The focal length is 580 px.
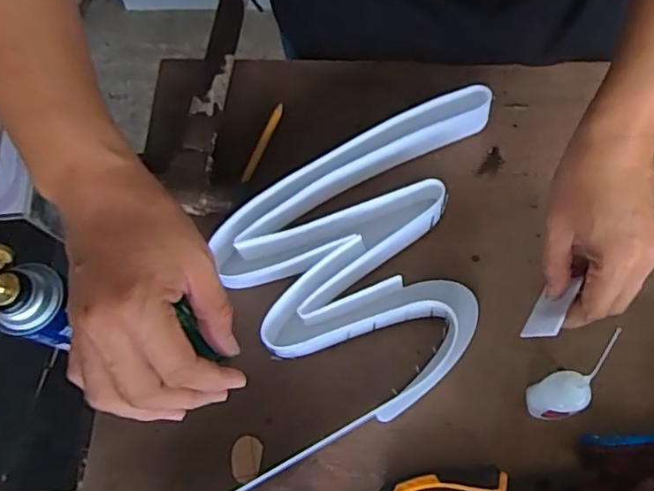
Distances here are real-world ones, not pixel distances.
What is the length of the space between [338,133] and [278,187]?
9.8 centimetres

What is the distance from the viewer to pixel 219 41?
0.590 m

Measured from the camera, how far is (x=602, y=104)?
361mm

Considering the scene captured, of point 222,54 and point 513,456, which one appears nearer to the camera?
point 513,456

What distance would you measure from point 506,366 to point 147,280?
0.283 metres

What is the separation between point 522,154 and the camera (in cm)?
52.4

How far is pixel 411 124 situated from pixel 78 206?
0.280 m

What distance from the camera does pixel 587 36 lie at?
50.8 cm

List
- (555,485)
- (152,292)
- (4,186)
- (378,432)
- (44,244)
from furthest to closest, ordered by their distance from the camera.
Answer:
1. (44,244)
2. (4,186)
3. (378,432)
4. (555,485)
5. (152,292)

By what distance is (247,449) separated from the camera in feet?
1.537

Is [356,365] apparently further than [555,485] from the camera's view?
Yes

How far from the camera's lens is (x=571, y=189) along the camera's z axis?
1.239 ft

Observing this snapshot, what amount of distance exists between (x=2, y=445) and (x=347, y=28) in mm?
584

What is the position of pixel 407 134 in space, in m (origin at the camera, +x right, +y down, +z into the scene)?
(0.074, -0.098, 0.519)

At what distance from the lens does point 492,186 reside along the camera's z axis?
0.518 metres

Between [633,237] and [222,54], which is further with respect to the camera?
[222,54]

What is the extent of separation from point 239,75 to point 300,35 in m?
0.069

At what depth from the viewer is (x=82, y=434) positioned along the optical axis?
0.690 m

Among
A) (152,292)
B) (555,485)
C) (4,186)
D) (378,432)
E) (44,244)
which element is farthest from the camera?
(44,244)

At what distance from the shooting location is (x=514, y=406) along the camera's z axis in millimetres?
449

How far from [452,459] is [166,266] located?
26.3 cm

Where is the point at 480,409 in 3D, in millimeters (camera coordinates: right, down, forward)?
(125, 132, 454)

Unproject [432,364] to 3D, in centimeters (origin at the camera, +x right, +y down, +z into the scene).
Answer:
(8.6, 9.6, 45.9)
